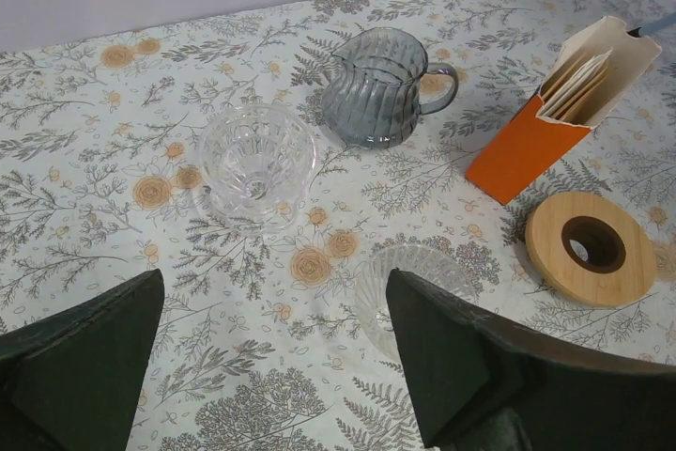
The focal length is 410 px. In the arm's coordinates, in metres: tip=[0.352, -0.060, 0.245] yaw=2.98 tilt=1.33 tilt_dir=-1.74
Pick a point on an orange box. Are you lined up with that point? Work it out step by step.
Orange box: at (533, 141)
Spot straight below the gripper: (267, 367)
Error right in the image: about 0.231 m
Error up in the image: about 0.179 m
Image right, in the arm's axes = (cos(yaw), sin(yaw)) = (cos(2.98), sin(2.98)) = (-0.987, 0.161)
Image up, in the arm's axes = (-sin(yaw), cos(yaw)) = (-0.161, -0.987)
Move = error right * image right + error up * image up = 0.231 * (-0.987, 0.161) + 0.179 * (-0.161, -0.987) = (-0.257, -0.139) m
Goal = tip + move = (0.352, -0.060) + (-0.257, -0.139) = (0.095, -0.199) m
Distance to move = sqrt((-0.257)^2 + (-0.139)^2) = 0.292 m
Lined up (within 0.02 m)? 0.292 >= 0.02, so no
